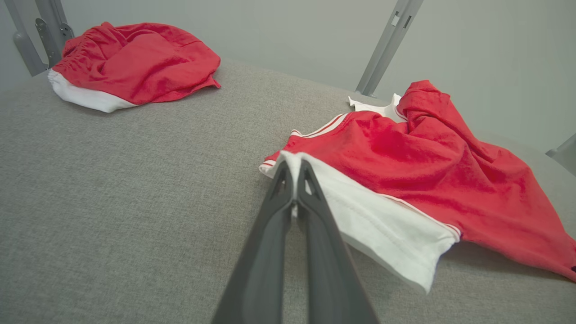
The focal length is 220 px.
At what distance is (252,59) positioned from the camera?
0.71m

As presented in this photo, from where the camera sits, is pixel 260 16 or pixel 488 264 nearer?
pixel 488 264

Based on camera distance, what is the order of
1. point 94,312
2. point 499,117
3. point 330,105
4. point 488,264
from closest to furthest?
1. point 94,312
2. point 488,264
3. point 330,105
4. point 499,117

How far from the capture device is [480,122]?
80.0cm

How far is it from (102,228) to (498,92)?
105.2 cm

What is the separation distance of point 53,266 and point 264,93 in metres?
0.28

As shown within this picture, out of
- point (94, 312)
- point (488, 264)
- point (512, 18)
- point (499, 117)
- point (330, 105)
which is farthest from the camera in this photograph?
point (499, 117)

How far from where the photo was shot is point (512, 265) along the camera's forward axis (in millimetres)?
216

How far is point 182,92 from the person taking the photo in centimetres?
27.5

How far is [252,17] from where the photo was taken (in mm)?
628

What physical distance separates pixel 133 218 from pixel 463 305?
277mm

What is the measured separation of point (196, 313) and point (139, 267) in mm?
50

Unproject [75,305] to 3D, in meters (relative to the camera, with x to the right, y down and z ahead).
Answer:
(-0.129, 0.091, 0.123)

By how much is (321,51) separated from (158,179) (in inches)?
26.10

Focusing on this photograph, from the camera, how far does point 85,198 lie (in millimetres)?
162

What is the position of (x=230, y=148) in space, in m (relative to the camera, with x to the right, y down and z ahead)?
(-0.061, -0.007, 0.231)

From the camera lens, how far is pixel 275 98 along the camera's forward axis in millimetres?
324

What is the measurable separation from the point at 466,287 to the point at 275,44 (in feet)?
2.32

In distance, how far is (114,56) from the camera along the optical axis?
25.4 cm

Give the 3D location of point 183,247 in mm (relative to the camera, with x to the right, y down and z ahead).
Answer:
(-76, 67, 158)

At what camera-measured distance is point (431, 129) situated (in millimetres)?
239

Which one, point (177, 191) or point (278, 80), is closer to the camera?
point (177, 191)

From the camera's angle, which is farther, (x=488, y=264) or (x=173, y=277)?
(x=488, y=264)
